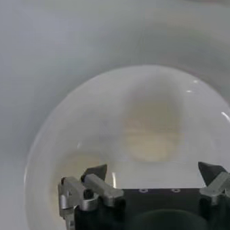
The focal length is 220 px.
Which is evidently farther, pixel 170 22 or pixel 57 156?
pixel 170 22

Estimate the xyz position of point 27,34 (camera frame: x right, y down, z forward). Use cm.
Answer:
(-10.9, -10.2, 29.8)

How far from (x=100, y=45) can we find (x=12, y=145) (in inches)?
6.71

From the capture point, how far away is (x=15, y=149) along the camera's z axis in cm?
29.6

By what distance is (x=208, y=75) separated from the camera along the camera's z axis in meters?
0.33

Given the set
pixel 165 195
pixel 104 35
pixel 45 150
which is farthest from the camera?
pixel 104 35

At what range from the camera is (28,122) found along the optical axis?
298 mm

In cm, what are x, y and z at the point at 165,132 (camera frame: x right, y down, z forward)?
(7.3, 2.5, 31.4)

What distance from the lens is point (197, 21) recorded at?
32.4 centimetres

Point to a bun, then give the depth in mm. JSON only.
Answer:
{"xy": [152, 128], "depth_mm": 312}

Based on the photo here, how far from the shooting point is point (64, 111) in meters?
0.28

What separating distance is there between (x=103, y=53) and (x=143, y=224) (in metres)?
0.23

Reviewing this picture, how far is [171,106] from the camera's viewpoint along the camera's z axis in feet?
1.01

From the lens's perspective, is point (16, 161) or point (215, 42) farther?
point (215, 42)

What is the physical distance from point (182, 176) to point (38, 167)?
19.5cm

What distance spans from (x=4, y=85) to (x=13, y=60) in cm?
3.2

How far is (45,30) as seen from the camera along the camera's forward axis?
301mm

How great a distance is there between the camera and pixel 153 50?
1.038 feet
